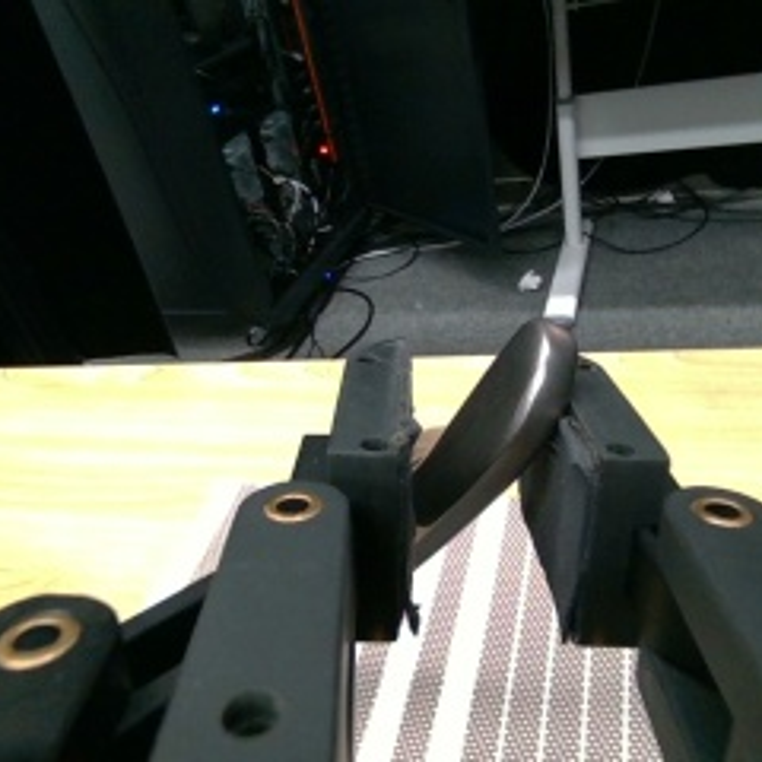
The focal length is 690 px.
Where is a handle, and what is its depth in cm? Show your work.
Location: (503, 407)
Opposite edges: (450, 420), (523, 471)
Size in the image = sqrt((523 - 450)^2 + (471 - 420)^2) = 89 px
Actual size ≈ 1.2 cm
Depth = focal length * actual size / size in the image = 690 * 1.2 / 89 = 9.3 cm
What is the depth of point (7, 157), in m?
1.268
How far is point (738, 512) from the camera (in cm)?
7.2
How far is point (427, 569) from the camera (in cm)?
28.3
